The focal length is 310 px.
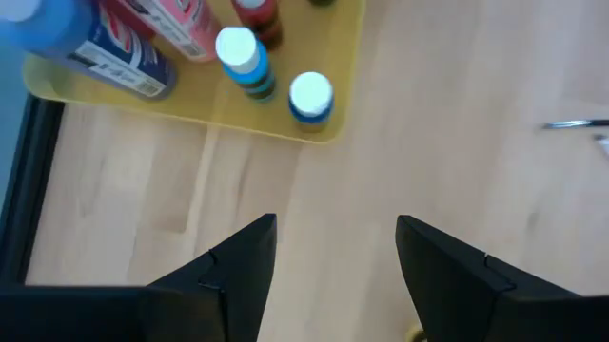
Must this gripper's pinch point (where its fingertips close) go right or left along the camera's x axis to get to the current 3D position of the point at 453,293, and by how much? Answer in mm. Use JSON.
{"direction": "right", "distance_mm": 24}

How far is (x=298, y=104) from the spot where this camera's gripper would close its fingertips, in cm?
11.3

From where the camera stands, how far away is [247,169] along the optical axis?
0.305 meters

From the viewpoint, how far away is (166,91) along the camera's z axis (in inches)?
11.52

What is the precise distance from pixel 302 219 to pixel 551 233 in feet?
0.811

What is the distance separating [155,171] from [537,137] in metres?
0.379

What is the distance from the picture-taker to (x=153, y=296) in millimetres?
36

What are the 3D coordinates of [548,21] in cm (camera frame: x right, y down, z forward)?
(23.6, -15.0, 29.8)

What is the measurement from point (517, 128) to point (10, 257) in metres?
0.510

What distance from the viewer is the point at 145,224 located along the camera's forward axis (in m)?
0.306

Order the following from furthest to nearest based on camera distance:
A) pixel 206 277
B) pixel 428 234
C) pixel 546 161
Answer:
pixel 546 161 → pixel 428 234 → pixel 206 277

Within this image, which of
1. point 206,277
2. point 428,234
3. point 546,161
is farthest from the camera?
point 546,161

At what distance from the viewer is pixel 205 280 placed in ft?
0.198

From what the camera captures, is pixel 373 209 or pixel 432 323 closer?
pixel 432 323

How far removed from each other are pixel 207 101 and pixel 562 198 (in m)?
0.363

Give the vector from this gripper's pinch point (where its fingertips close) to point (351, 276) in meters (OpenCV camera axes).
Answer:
(0.034, 0.083, 0.195)

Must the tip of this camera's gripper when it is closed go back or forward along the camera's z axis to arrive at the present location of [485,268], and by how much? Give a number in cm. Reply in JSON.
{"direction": "back", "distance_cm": 4.3}

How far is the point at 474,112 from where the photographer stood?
30.1 centimetres

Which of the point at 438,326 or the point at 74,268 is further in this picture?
the point at 74,268

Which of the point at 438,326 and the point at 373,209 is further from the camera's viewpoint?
the point at 373,209

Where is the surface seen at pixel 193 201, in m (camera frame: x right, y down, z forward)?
(-0.113, 0.028, 0.306)

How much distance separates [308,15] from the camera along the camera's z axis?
301 mm

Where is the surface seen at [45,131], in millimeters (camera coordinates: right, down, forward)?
(-254, -41, 295)

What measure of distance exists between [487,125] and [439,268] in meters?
0.275

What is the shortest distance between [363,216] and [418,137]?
9.4cm

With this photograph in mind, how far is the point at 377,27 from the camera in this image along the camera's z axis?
0.301 meters

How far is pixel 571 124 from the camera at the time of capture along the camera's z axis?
298 mm
